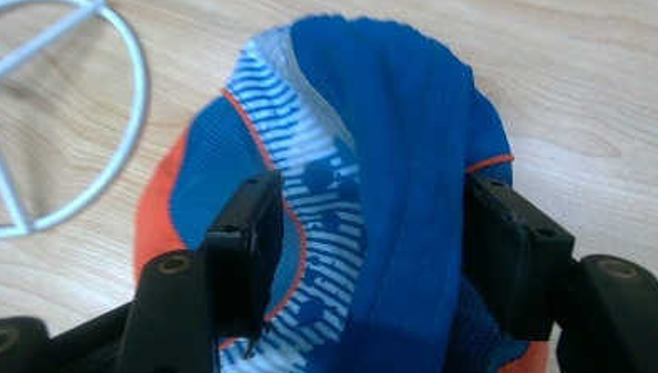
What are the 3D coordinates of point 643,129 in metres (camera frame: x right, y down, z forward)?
(0.140, -0.025, 0.158)

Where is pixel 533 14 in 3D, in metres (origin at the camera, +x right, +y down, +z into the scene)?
(0.100, -0.084, 0.174)

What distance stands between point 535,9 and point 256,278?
18.5cm

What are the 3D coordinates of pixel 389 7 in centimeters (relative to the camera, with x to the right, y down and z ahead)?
(3.1, -9.1, 18.4)

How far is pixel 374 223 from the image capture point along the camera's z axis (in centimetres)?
7.2

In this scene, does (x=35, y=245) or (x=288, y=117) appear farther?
(x=35, y=245)

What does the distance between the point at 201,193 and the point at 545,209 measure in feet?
0.467

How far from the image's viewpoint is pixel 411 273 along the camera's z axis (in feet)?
0.226

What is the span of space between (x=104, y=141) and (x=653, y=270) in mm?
261

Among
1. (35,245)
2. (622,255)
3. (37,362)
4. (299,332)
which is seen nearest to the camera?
(37,362)

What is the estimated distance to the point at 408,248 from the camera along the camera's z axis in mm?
71

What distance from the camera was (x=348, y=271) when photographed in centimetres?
12.1

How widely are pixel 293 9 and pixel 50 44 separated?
0.136m

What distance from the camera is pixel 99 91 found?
0.194 m

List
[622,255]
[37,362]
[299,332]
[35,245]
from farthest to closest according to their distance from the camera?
[35,245]
[622,255]
[299,332]
[37,362]

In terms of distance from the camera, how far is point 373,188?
3.11 inches

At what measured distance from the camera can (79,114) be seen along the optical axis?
192 mm

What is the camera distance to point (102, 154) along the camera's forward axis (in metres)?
0.186

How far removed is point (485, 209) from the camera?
0.085 meters

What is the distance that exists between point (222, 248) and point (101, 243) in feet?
0.458

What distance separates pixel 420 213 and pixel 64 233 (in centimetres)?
18.5

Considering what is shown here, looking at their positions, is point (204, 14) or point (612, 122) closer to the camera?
point (612, 122)

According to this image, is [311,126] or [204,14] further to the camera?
[204,14]
